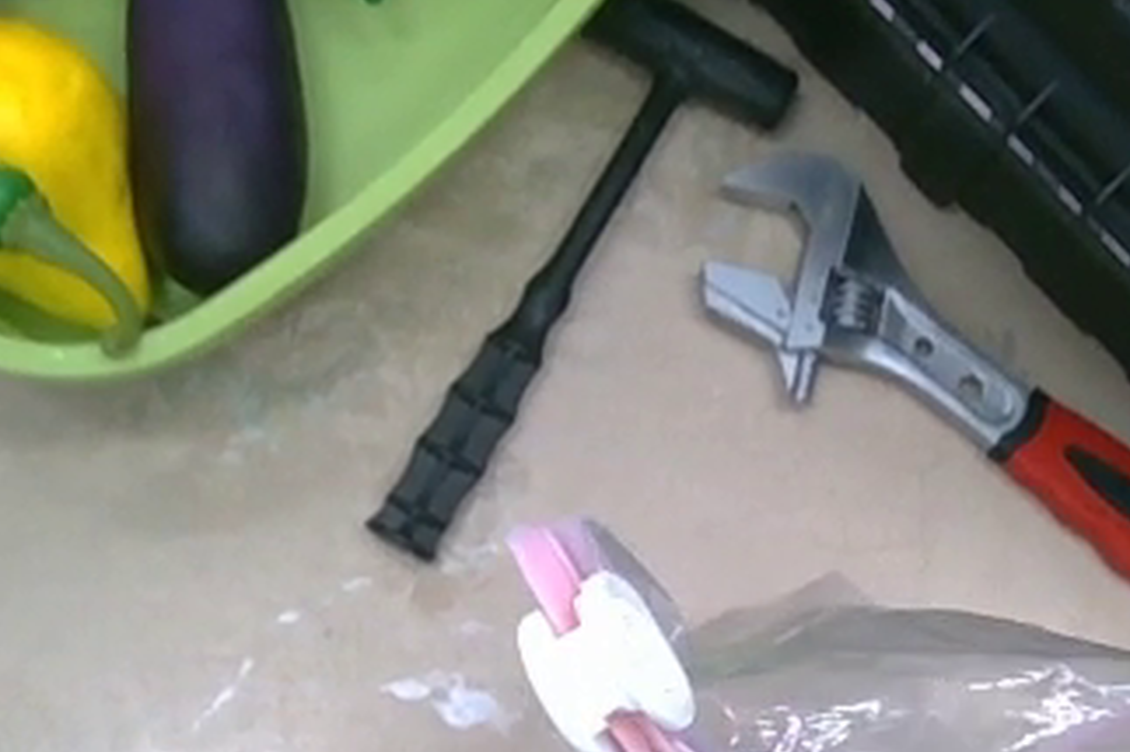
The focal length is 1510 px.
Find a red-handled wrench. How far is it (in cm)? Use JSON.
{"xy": [848, 316], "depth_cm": 49.9}
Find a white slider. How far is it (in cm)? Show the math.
Pixel: (603, 673)
Edge pixels: (544, 705), (666, 637)
Apparent size = √((666 − 544)² + (705 − 637)²) = 140 px
Actual size ≈ 1.2 cm
Depth = focal length × actual size ÷ apparent size = 1510 × 1.2 ÷ 140 = 12.9 cm
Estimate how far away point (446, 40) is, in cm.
49.8
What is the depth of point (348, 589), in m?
0.467
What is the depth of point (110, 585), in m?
0.456
